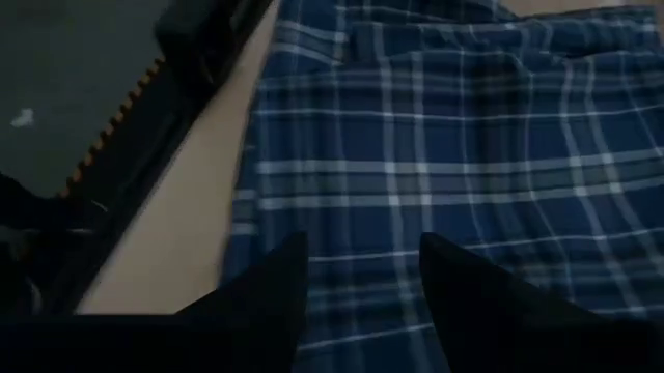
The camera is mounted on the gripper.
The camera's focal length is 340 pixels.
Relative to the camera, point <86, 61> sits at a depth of 52.8 in.
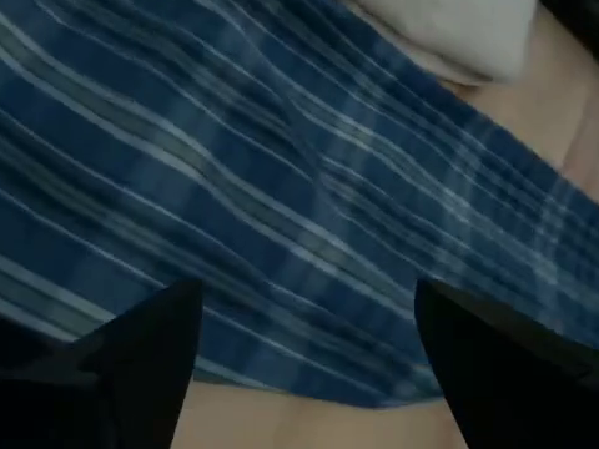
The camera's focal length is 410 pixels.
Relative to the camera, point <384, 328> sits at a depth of 10.9 in.
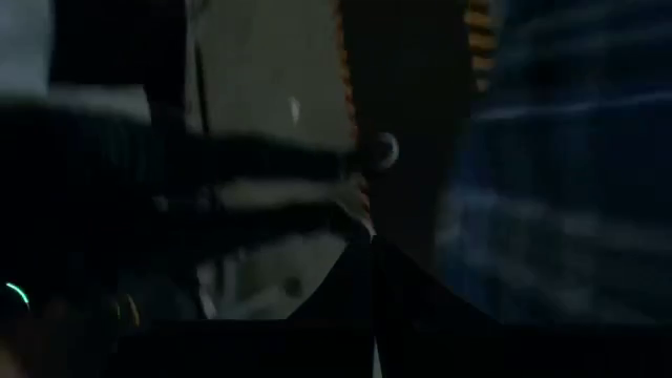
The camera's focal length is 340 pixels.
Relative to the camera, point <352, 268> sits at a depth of 3.2 in.
